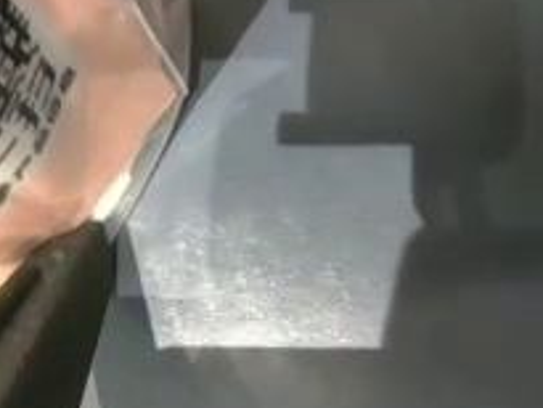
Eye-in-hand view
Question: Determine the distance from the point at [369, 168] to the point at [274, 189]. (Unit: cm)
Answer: about 1.5 centimeters

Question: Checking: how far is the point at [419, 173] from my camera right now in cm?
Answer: about 13.0 centimeters

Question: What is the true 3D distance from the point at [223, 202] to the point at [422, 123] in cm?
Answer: about 3.2 centimeters

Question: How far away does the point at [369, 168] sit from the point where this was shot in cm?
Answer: about 13.1 centimeters

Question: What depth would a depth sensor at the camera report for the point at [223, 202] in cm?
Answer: about 13.3 centimeters

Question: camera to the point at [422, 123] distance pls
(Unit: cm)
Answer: about 13.1 centimeters

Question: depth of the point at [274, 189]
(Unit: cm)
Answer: about 13.2 centimeters

